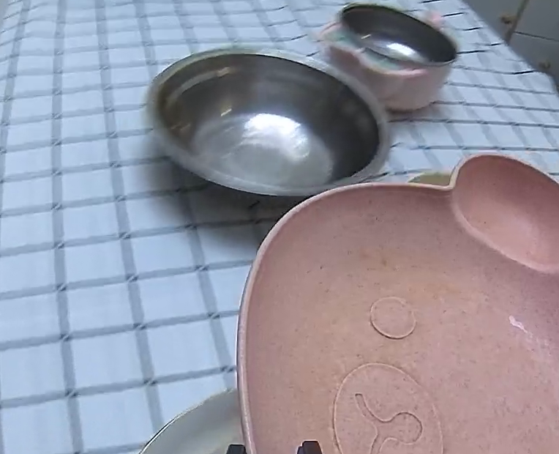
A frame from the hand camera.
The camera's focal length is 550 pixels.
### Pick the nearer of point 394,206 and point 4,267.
Point 394,206

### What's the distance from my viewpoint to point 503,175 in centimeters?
22.9 cm

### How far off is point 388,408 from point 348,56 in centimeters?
37.6 cm

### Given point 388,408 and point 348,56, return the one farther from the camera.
Point 348,56

